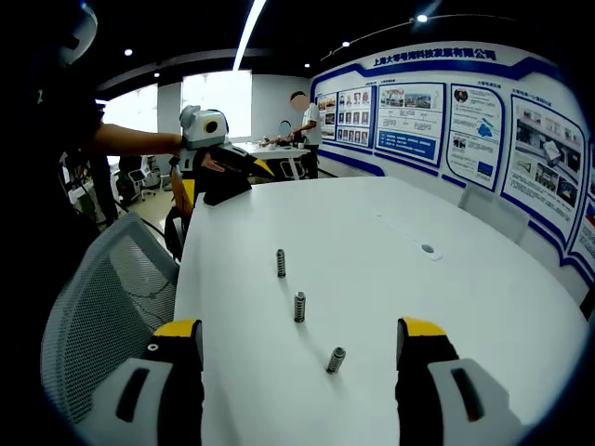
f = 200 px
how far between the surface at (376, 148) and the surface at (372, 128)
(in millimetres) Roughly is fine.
342 millimeters
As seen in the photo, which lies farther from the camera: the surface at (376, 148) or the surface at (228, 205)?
The surface at (376, 148)
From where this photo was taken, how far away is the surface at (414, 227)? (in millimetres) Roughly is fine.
565 millimeters
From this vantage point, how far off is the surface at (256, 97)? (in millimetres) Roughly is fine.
3827 millimeters
